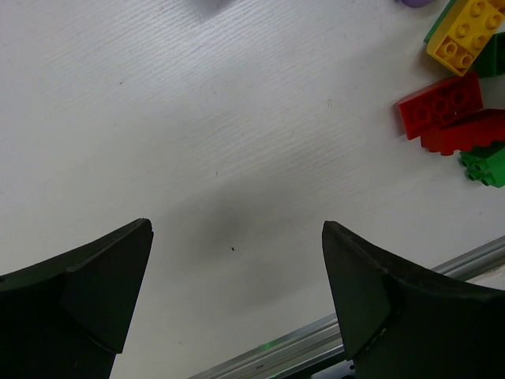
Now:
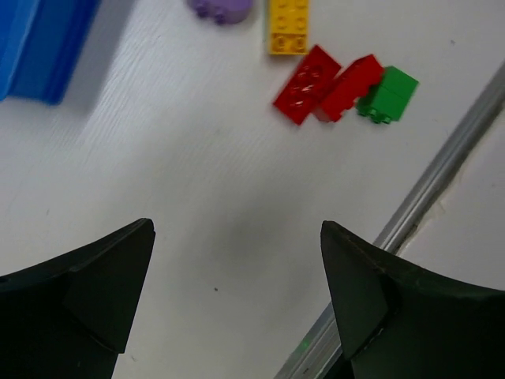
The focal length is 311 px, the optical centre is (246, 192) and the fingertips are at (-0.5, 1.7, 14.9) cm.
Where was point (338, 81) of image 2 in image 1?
[468, 120]
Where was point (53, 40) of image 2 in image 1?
out of view
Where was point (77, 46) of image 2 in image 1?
out of view
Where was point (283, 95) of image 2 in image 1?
[414, 102]
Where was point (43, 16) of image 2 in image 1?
out of view
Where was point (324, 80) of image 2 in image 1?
[456, 111]
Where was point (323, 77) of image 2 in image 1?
[457, 107]
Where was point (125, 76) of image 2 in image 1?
out of view
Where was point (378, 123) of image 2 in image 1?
[473, 179]
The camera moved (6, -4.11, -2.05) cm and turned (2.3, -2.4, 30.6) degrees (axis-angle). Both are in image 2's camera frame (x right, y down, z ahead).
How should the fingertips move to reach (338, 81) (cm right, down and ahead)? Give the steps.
In image 1: (468, 120)
Lens distortion: small
With the camera's turn undone = (468, 120) rotated by (-2.3, 2.4, -30.6) degrees = (418, 24)
Disparity in x = 418 - 338 = 80 px
Pixels from centre = 418 - 246 = 172 px
Depth = (focal length * move right - pixels from centre * move ahead) / disparity = (311 * 6 - 172 * (-2.05)) / 80 = (1866 - (-352.6)) / 80 = 2218.6 / 80 = 27.7 cm
Right of the camera = (x - centre x) * depth / focal length = (338 - 246) * 27.7 / 311 = 8.2 cm
Down from the camera = (y - centre y) * depth / focal length = (81 - 192) * 27.7 / 311 = -9.9 cm
Offset = (right, down, depth) - fingertips = (8.2, -9.9, 27.7) - (-0.5, 1.7, 14.9) = (8.7, -11.6, 12.8) cm
Would closing now pinch that exact spot? no
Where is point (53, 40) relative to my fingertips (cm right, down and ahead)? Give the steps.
In image 1: out of view, so can't triangulate
Depth by eye ~ 21.4 cm
Right of the camera ~ -13.5 cm
Down from the camera ~ -10.6 cm
Offset = (right, down, depth) - fingertips = (-13.5, -10.6, 21.4) - (-0.5, 1.7, 14.9) = (-13.0, -12.3, 6.5) cm
Would closing now pinch that exact spot? no
